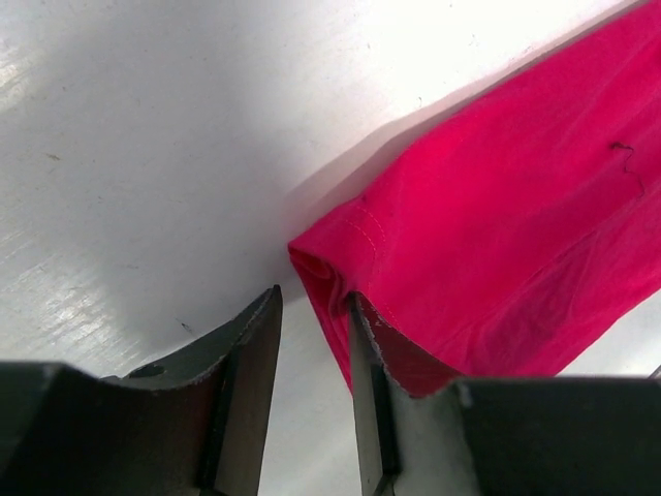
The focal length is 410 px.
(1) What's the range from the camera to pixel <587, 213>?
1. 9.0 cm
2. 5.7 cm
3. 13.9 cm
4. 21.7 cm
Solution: 4. 21.7 cm
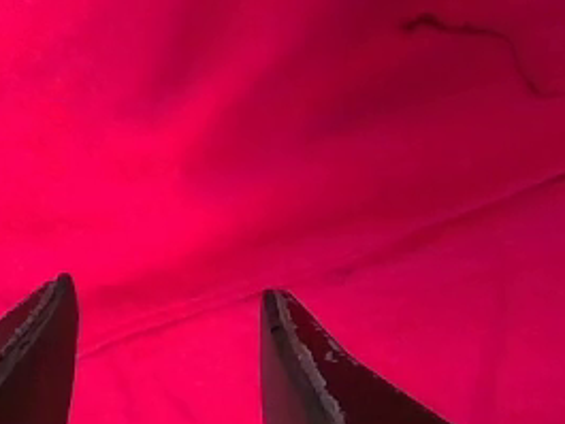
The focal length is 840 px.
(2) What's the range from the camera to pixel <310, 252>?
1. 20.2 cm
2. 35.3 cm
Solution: 1. 20.2 cm
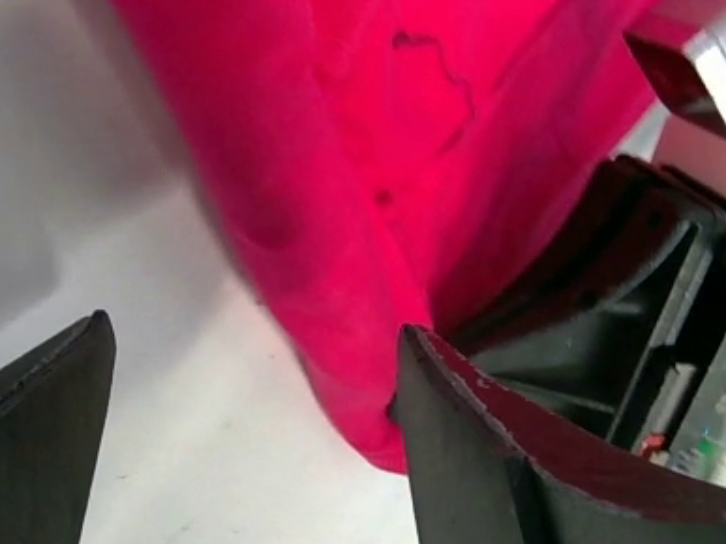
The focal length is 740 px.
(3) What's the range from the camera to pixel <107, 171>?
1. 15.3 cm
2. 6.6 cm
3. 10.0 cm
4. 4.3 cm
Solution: 1. 15.3 cm
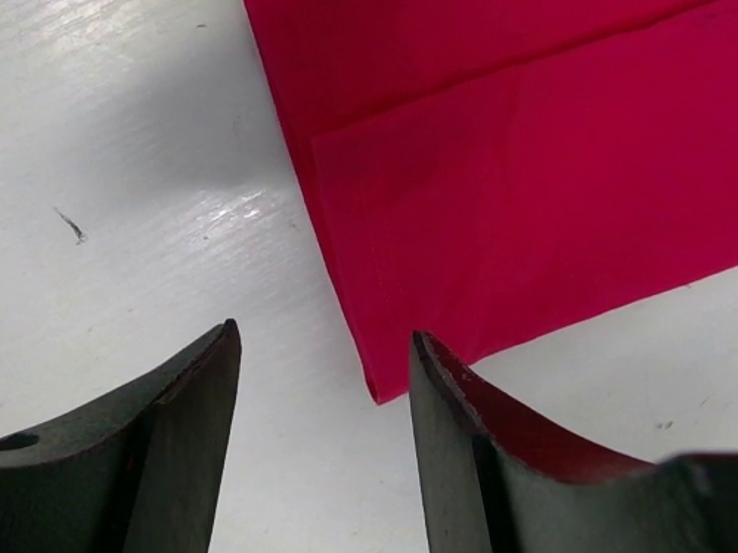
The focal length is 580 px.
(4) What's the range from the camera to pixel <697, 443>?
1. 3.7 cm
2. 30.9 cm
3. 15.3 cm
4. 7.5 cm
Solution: 2. 30.9 cm
